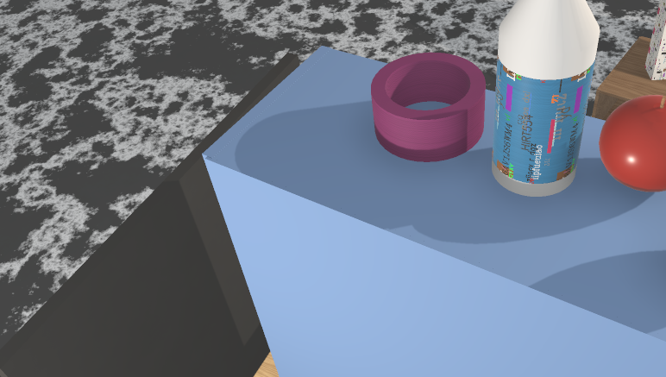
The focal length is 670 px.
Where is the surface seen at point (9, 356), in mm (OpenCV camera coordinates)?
(-353, 183, 734)

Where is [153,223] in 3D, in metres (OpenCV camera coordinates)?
(-0.236, 0.047, 0.887)

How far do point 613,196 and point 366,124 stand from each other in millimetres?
233

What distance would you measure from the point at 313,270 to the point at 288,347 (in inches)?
8.16

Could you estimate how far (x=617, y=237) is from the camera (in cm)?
51.0

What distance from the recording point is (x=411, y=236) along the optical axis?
1.763 ft

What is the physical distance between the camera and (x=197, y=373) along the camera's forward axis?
1.07m

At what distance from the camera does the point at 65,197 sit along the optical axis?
2.76 m

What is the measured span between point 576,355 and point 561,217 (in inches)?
4.18

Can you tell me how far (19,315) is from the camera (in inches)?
92.05

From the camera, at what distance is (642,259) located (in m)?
0.49

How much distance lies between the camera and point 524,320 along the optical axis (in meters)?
0.52

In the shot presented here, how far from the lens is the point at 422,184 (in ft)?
1.90

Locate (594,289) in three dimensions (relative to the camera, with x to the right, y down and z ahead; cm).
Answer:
(18.8, 7.3, 48.0)

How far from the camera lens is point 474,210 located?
1.801 feet

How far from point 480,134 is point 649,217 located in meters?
0.16
